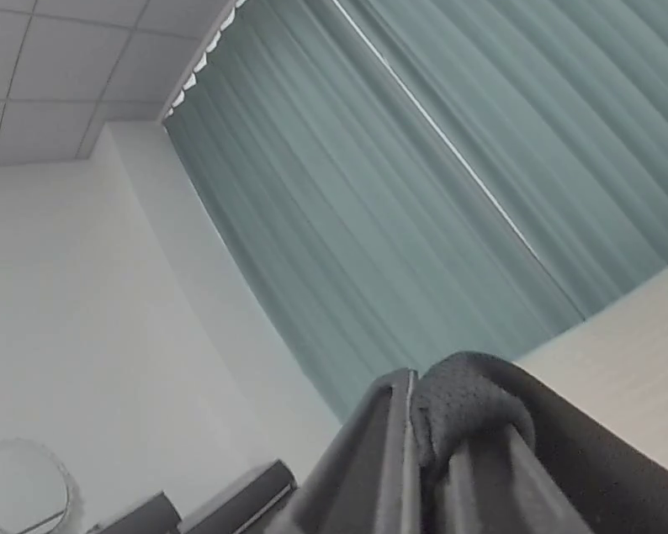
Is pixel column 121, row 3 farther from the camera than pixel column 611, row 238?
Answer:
yep
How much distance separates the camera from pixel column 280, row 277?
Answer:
Around 2.75 m.
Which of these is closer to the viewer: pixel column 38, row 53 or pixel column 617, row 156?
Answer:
That's pixel column 617, row 156.
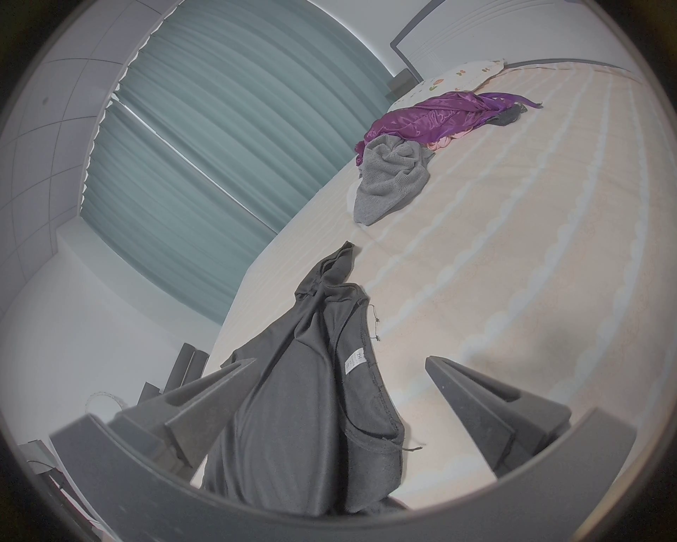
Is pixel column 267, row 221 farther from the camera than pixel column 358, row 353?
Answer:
yep
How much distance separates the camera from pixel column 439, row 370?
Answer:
Around 0.08 m.
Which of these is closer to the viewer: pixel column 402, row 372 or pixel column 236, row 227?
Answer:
That's pixel column 402, row 372.
